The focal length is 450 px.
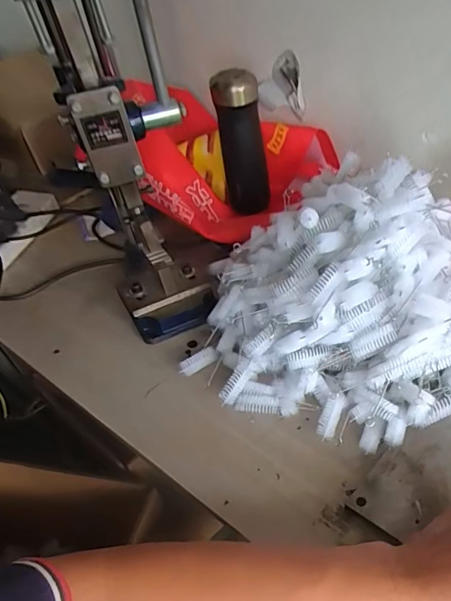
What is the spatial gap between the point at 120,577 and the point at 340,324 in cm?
32.2

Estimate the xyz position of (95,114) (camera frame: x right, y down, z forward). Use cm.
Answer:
(-12.2, -17.3, 54.2)

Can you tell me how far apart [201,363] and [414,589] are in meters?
0.373

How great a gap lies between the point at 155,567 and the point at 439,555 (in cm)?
22.1

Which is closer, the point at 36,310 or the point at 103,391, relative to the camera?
the point at 103,391

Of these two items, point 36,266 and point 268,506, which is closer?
point 268,506

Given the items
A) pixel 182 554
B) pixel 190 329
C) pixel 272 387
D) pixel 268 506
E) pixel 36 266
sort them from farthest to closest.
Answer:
1. pixel 36 266
2. pixel 190 329
3. pixel 272 387
4. pixel 268 506
5. pixel 182 554

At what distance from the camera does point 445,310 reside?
1.341 ft

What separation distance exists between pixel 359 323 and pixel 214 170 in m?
0.527

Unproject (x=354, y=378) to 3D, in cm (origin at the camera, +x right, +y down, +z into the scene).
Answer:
(14.8, 9.2, 48.8)

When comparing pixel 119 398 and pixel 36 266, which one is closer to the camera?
pixel 119 398

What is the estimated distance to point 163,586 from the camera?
0.316m

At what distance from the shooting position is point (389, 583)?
294mm

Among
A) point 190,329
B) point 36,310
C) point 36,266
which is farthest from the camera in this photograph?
point 36,266

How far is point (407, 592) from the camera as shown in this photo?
28.6 cm

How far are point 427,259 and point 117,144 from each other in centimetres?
35.3

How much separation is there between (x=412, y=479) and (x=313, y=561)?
0.146 metres

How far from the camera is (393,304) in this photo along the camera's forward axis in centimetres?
48.5

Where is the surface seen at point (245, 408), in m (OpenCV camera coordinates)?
(0.025, 0.131, 0.515)

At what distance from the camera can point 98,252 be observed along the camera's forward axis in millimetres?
857

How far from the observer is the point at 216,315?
609mm

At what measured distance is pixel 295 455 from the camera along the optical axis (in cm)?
46.4

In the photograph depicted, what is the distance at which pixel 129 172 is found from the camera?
58.3 centimetres
